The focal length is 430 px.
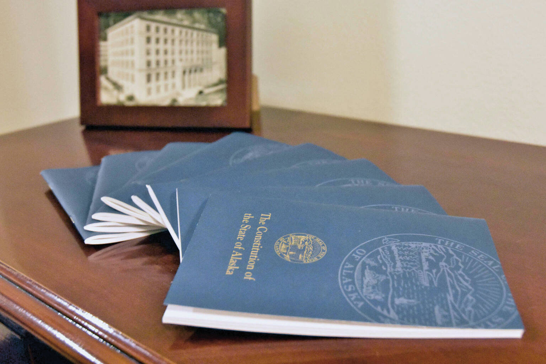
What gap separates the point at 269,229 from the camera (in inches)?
17.2

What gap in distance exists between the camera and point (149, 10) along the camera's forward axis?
976 millimetres

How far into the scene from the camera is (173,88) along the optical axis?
99cm

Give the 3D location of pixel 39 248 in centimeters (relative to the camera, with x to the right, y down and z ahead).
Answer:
(-28, 8, 51)

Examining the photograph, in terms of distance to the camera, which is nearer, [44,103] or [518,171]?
[518,171]

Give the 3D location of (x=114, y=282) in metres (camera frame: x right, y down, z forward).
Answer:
(-0.16, 0.10, 0.44)

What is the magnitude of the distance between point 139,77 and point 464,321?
2.85ft

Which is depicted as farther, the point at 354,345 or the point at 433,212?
the point at 433,212

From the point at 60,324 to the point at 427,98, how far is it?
88cm

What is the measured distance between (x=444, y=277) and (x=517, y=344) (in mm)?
73

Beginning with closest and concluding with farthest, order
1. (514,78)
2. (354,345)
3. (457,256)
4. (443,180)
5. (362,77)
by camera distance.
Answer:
(354,345)
(457,256)
(443,180)
(514,78)
(362,77)

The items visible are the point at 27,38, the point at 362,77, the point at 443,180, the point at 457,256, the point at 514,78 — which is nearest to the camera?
the point at 457,256

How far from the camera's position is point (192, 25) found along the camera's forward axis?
0.96 metres

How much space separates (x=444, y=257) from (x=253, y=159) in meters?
0.34

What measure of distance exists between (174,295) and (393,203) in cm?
28

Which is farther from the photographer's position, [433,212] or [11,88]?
[11,88]

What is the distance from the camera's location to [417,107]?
1.02 m

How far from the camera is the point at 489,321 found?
34cm

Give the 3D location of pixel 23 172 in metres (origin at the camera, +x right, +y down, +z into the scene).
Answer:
(-0.44, -0.02, 0.75)

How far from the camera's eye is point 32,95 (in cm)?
142

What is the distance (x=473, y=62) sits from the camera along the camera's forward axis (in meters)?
0.91

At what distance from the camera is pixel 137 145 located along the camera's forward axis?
0.90 m

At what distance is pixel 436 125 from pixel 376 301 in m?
0.75
